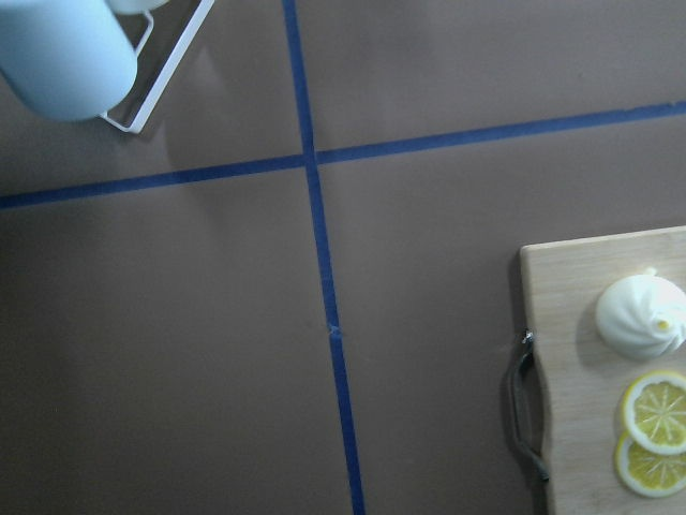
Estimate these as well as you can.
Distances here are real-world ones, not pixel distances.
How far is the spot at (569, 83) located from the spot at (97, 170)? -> The distance is about 14.3 in.
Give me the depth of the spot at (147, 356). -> The camera is 15.7 in from the spot at (147, 356).
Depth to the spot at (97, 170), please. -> Maybe 15.4 in.
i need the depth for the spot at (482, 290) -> 14.9 in from the camera.
